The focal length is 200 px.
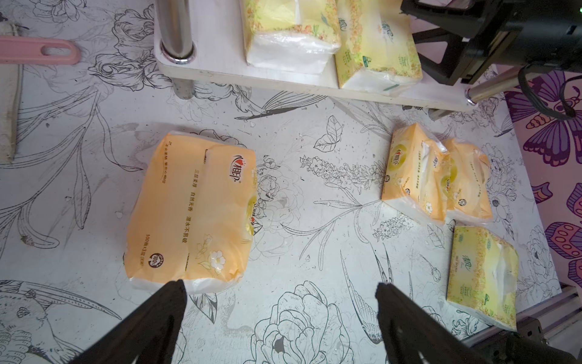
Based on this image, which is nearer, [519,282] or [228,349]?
[228,349]

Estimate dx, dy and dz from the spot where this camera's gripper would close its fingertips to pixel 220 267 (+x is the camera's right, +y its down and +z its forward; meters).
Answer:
(-0.056, 0.025, 0.089)

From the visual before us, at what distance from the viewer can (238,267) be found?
19.3 centimetres

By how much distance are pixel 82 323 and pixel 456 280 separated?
483 millimetres

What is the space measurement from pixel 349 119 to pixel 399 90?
0.09 m

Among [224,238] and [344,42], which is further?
[344,42]

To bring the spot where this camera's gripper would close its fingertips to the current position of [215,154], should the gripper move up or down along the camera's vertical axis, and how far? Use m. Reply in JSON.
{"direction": "up", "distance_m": 0.073}

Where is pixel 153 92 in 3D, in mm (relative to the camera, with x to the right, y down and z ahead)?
(-149, -94, 238)

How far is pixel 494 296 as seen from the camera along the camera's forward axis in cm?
30.8

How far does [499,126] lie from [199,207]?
0.70 meters

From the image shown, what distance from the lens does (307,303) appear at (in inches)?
9.88

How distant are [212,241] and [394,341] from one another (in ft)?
0.49

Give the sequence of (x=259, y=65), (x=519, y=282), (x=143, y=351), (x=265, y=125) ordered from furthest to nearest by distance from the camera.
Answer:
(x=519, y=282)
(x=265, y=125)
(x=259, y=65)
(x=143, y=351)

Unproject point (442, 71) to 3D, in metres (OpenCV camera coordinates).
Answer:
(0.201, -0.125, 0.254)

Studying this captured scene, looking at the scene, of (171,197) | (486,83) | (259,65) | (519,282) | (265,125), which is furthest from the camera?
(519,282)

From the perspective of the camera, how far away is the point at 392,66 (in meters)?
0.23

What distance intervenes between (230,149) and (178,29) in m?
0.10

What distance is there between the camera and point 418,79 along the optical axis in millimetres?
245

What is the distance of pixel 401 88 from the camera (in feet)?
0.84

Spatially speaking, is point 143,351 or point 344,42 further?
point 344,42

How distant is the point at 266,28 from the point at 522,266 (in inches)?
25.05

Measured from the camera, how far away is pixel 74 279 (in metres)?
0.18

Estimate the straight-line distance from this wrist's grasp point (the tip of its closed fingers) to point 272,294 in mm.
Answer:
163

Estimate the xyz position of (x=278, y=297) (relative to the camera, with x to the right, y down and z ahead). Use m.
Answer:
(-0.004, 0.131, 0.240)

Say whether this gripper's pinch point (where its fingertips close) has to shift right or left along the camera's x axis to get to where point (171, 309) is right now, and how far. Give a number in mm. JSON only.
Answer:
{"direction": "left", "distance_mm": 45}

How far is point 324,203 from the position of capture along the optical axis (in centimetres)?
28.6

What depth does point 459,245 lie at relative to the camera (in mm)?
346
